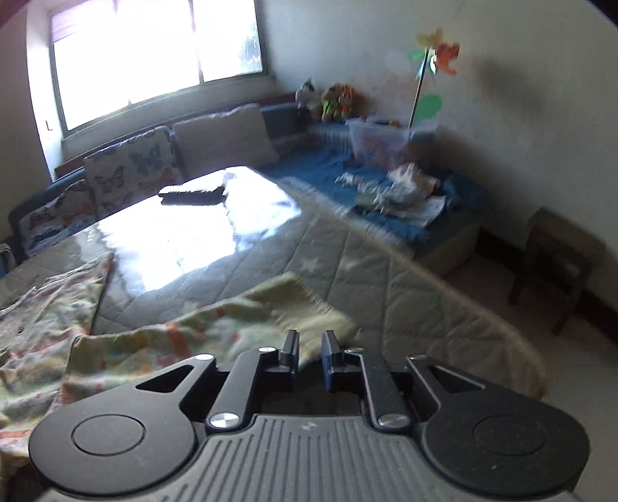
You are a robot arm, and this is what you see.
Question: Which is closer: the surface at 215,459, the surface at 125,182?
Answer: surface at 215,459

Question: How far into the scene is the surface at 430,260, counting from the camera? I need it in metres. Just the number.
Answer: 1.0

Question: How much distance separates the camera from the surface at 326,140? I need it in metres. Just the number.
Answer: 1.8

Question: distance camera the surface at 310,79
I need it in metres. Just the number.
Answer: 1.9

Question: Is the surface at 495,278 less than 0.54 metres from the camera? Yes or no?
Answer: no

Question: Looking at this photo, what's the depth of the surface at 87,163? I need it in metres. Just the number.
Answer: 1.3

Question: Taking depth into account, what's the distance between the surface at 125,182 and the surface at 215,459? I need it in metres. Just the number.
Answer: 1.9

